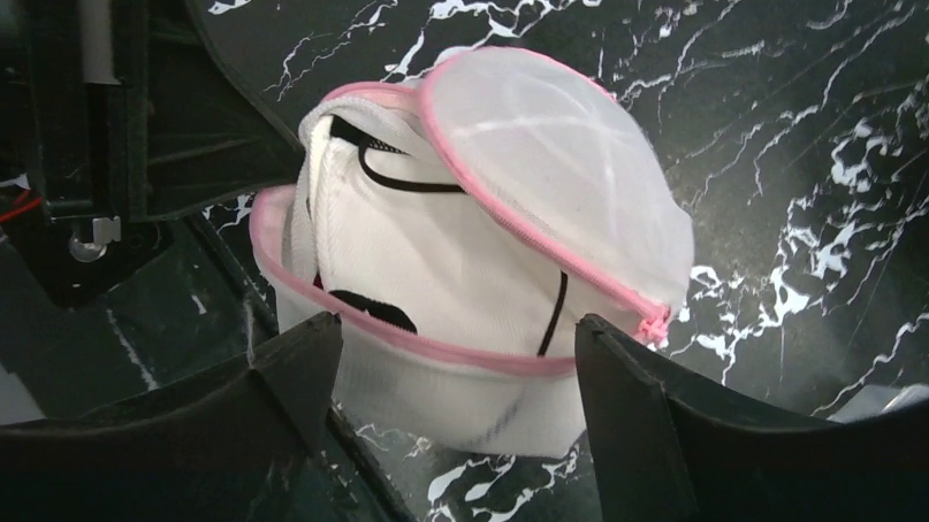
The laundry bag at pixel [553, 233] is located 4.8 cm from the end effector's fingertips.
